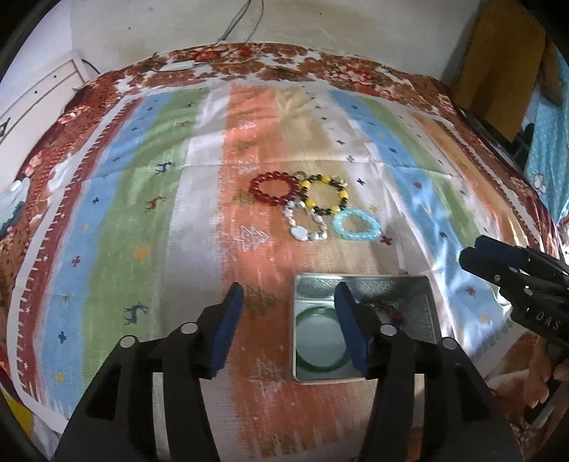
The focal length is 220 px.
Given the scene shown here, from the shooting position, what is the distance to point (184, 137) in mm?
374

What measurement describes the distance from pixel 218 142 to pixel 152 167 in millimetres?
133

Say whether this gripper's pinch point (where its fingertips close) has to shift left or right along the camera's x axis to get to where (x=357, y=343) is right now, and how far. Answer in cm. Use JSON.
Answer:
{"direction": "right", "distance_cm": 2.7}

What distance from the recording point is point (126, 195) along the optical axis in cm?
27.7

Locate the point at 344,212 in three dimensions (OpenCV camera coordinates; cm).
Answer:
(8.2, -3.2, 31.3)

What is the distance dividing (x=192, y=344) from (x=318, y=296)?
0.564 feet

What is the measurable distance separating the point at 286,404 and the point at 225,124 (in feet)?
1.605

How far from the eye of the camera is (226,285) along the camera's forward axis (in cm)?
22.9

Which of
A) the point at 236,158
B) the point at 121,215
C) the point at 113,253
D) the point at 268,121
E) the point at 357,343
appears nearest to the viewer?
the point at 357,343

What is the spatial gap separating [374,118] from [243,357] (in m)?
0.654

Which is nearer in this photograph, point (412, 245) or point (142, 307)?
point (142, 307)

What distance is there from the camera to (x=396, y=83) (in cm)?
76.5

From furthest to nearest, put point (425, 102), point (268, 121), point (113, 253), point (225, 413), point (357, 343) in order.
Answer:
point (425, 102) → point (268, 121) → point (113, 253) → point (225, 413) → point (357, 343)

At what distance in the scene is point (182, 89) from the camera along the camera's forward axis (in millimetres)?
513

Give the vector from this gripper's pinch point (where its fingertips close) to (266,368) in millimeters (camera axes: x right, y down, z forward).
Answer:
(-21, 96, 54)

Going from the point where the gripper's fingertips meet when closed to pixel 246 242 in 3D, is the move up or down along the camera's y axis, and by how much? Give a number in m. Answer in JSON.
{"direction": "up", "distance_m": 0.026}

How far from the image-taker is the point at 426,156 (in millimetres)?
480

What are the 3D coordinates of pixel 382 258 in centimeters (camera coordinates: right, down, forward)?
(13.0, 3.3, 28.0)

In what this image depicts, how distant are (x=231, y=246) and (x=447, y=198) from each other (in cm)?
46.0

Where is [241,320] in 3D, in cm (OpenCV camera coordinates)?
(-4.8, 8.9, 21.1)

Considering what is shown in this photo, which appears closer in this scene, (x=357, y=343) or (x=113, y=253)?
(x=357, y=343)

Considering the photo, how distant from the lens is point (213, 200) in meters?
0.295

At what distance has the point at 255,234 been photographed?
27.6 cm

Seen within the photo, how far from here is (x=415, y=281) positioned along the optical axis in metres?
0.192

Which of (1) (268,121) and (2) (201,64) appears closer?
(1) (268,121)

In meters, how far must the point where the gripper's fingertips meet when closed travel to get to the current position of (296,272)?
0.125

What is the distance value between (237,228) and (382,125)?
0.513 m
